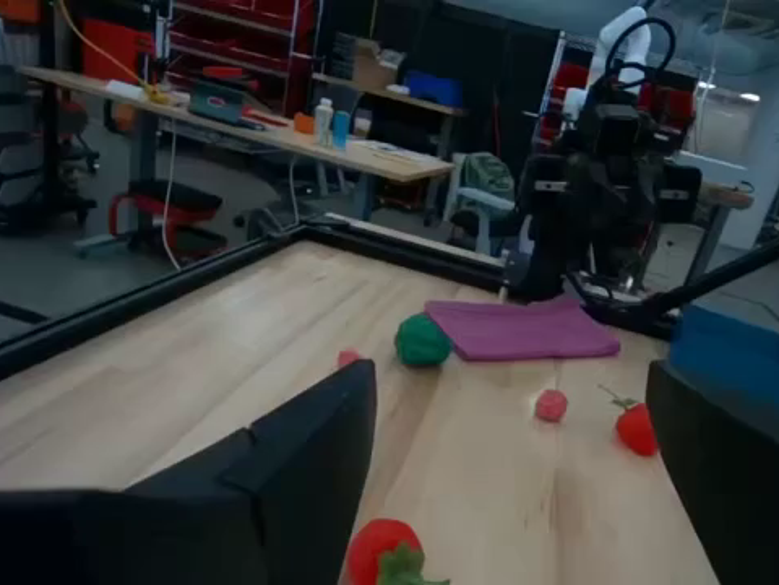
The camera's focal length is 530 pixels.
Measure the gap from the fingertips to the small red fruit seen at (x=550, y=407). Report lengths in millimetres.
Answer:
381 millimetres
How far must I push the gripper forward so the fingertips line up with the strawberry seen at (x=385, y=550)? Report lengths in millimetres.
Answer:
107 millimetres
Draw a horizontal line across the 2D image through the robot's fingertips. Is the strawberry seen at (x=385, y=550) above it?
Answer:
No
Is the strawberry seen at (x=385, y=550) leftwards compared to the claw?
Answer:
Yes
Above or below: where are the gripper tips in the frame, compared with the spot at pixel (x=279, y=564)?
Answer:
Above
